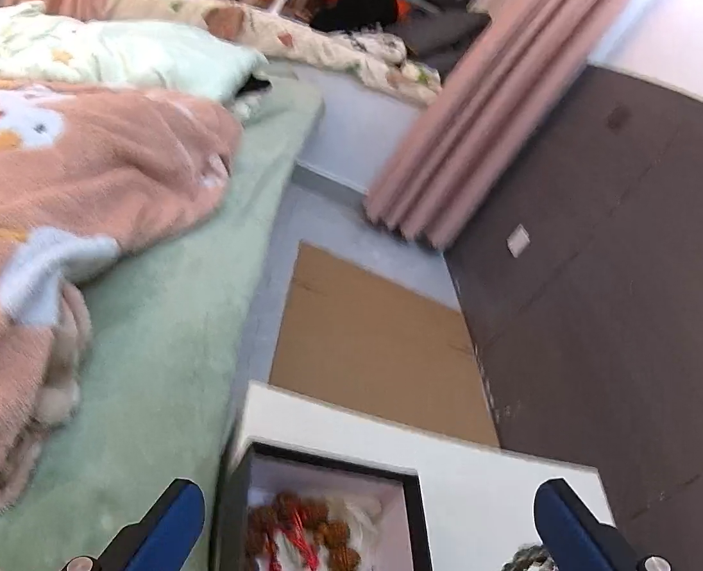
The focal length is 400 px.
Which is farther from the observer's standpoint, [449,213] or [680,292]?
[449,213]

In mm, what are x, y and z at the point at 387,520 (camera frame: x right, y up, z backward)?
(21, -142, -209)

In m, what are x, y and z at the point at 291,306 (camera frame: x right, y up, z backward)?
(-0.164, -0.057, -1.077)

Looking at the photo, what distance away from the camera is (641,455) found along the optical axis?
607mm

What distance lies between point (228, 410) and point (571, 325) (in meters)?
0.99

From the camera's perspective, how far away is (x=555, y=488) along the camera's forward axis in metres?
0.08

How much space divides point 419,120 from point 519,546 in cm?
148.4

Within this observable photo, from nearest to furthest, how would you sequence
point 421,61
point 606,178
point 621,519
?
point 621,519, point 606,178, point 421,61

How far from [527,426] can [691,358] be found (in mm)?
502

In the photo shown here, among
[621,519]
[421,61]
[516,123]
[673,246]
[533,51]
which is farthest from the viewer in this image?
[421,61]

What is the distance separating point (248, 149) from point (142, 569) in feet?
2.12

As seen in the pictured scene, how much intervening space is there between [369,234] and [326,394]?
898 mm

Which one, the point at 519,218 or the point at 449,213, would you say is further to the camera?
the point at 449,213

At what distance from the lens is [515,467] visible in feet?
1.12

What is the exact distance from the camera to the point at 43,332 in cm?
17.9

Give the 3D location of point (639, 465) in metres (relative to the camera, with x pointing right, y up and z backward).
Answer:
(0.607, -0.343, -0.600)

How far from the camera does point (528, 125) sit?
4.548ft

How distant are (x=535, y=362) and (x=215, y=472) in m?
1.03

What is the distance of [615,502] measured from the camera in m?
0.61

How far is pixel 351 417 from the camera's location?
298 mm

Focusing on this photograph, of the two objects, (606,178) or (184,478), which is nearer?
(184,478)

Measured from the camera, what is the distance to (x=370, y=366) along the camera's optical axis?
104.0 centimetres

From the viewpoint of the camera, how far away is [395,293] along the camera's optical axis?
1.39 meters
